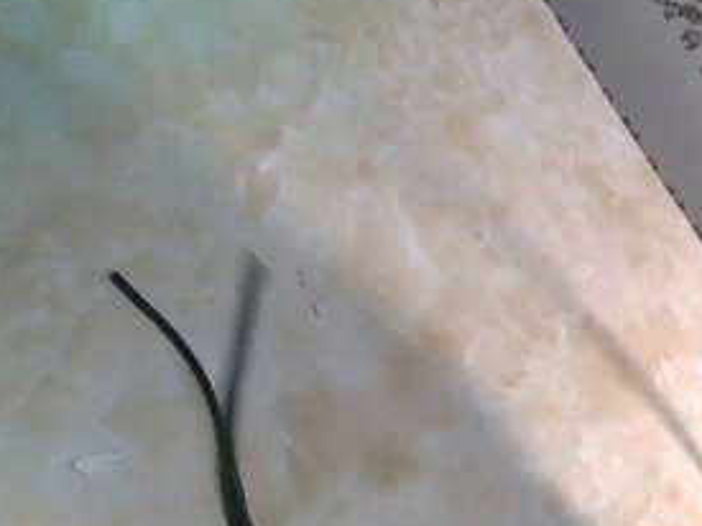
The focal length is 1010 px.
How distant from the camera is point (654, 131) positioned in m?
0.700

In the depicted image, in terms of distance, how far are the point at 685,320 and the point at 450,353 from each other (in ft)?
0.688

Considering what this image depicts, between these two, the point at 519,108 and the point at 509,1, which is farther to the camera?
the point at 509,1

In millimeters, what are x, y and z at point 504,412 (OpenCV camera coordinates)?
(69, 67, 447)

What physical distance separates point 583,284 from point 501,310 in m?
0.075

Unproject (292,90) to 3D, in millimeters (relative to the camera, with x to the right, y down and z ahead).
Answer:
(-25, -76, 449)

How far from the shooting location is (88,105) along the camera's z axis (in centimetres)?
37.6

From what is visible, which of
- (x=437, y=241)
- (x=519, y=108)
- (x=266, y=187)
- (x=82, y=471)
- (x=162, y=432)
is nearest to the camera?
(x=82, y=471)

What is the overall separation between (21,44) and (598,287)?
1.036ft

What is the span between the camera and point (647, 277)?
0.577m

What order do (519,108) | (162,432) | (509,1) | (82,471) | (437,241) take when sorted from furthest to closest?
1. (509,1)
2. (519,108)
3. (437,241)
4. (162,432)
5. (82,471)

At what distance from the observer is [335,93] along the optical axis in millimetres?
467

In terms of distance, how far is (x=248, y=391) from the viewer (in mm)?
366

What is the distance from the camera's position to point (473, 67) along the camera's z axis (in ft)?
1.809

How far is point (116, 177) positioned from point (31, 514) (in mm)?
124

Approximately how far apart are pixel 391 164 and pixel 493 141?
8.8cm

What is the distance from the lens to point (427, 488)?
39.9cm

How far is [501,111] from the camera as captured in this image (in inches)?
21.68

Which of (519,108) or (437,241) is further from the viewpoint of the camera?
(519,108)

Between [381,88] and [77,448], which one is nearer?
[77,448]

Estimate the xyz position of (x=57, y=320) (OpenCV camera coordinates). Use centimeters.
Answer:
(-9.2, 1.8, 33.2)

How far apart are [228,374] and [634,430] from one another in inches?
9.35

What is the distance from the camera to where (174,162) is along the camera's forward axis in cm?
39.0
